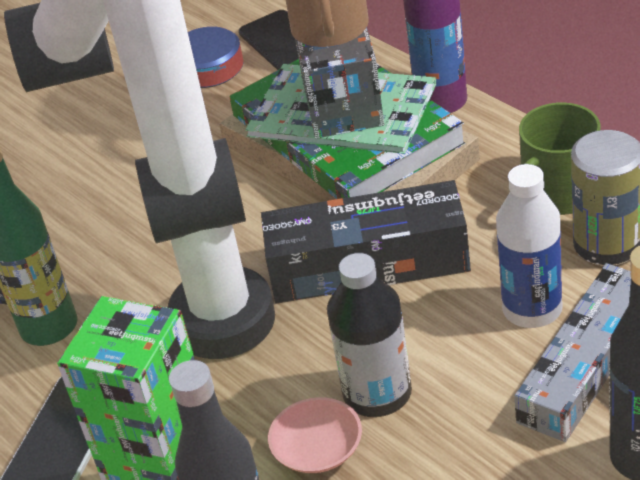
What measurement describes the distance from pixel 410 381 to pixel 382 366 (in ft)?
0.20

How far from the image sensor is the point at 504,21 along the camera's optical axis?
283.1 centimetres

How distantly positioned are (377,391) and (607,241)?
0.910ft

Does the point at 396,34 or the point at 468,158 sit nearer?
the point at 468,158

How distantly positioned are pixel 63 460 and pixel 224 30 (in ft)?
2.08

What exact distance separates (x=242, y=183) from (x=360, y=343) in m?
0.39

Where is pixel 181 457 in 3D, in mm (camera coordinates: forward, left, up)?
(1081, 105, -164)

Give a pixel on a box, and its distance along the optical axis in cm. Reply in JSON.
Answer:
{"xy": [575, 360], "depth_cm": 125.5}

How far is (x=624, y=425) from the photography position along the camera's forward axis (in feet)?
3.81

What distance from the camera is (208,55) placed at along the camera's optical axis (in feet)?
5.53

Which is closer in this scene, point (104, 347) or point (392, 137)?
point (104, 347)

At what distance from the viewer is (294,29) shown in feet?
4.80

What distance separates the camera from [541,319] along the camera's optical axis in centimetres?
133.6

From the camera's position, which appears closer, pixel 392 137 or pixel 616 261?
pixel 616 261

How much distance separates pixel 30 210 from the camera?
132.9cm

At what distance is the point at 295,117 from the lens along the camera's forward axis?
4.980 feet

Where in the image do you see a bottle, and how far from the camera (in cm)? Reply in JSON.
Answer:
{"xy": [529, 251], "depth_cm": 127.7}

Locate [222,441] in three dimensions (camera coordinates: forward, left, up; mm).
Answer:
(1068, 73, -150)

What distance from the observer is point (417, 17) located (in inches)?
59.82
